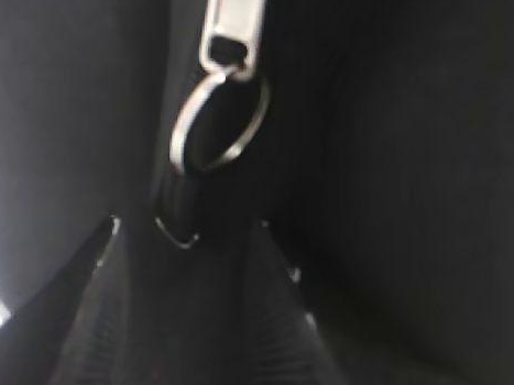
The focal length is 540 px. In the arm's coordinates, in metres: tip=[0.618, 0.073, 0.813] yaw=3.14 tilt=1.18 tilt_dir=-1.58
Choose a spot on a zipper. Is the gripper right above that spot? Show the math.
Zipper: at (227, 29)
Spot straight below the gripper: (191, 260)
Error right in the picture ≈ 0.005 m
Error up in the picture ≈ 0.012 m
Picture right, in the arm's axes = (cos(yaw), sin(yaw)) = (cos(3.14), sin(3.14)) = (-1.000, 0.002)
Picture up, in the arm's axes = (-sin(yaw), cos(yaw)) = (-0.002, -1.000)
Move = error right · picture right + error up · picture up = 0.005 · (-1.000, 0.002) + 0.012 · (-0.002, -1.000) = (-0.005, -0.012) m
Goal = tip + move = (0.618, 0.073) + (-0.005, -0.012) = (0.613, 0.061) m
Length of the move = √((-0.005)² + (-0.012)²) = 0.013 m
Lined up (within 0.02 m)? 0.013 < 0.02, so yes
